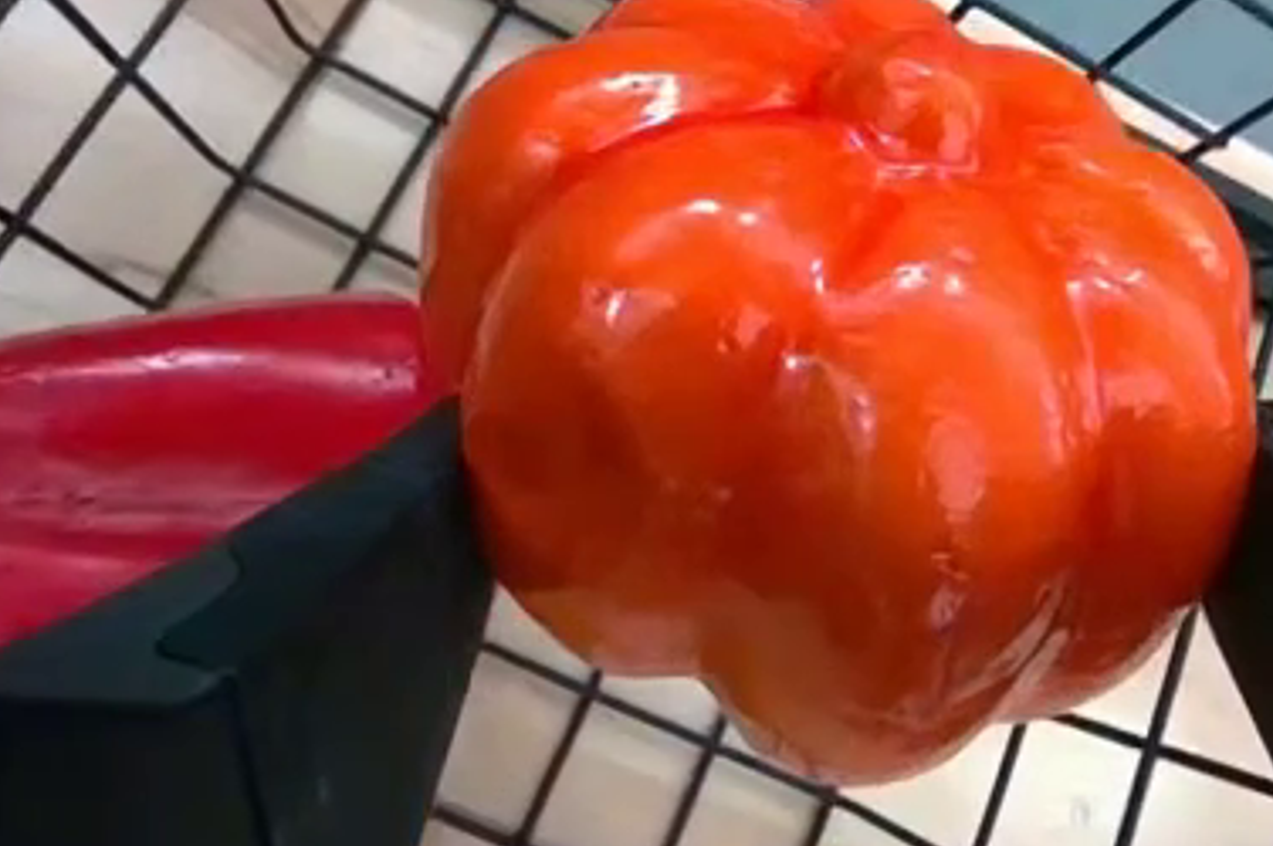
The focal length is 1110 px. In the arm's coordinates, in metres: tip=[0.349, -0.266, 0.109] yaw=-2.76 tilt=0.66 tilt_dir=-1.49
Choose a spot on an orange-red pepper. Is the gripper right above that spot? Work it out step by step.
Orange-red pepper: pixel (841, 296)
Going straight down, the gripper lands at: (871, 454)
Offset right in the image ≈ -0.012 m
Offset up in the image ≈ 0.008 m
Image right, in the arm's axes = (cos(yaw), sin(yaw)) = (cos(-2.76), sin(-2.76)) = (-0.928, -0.372)
Image up, in the arm's axes = (-sin(yaw), cos(yaw)) = (0.372, -0.928)
Move = offset right × image right + offset up × image up = -0.012 × (-0.928, -0.372) + 0.008 × (0.372, -0.928) = (0.014, -0.003) m
New position = tip + move = (0.349, -0.266) + (0.014, -0.003) = (0.363, -0.269) m
Length of the move = √(0.014² + (-0.003)²) = 0.014 m
Lined up (within 0.02 m)? 0.014 < 0.02, so yes
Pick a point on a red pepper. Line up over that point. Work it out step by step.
Red pepper: pixel (79, 444)
Going straight down, the gripper lands at: (871, 454)
Offset right in the image ≈ -0.086 m
Offset up in the image ≈ 0.002 m
Image right, in the arm's axes = (cos(yaw), sin(yaw)) = (cos(-2.76), sin(-2.76)) = (-0.928, -0.372)
Image up, in the arm's axes = (-sin(yaw), cos(yaw)) = (0.372, -0.928)
Move = offset right × image right + offset up × image up = -0.086 × (-0.928, -0.372) + 0.002 × (0.372, -0.928) = (0.081, 0.030) m
New position = tip + move = (0.349, -0.266) + (0.081, 0.030) = (0.430, -0.236) m
Length of the move = √(0.081² + 0.030²) = 0.086 m
Lined up before moving (within 0.02 m)? 0.086 ≥ 0.02, so no
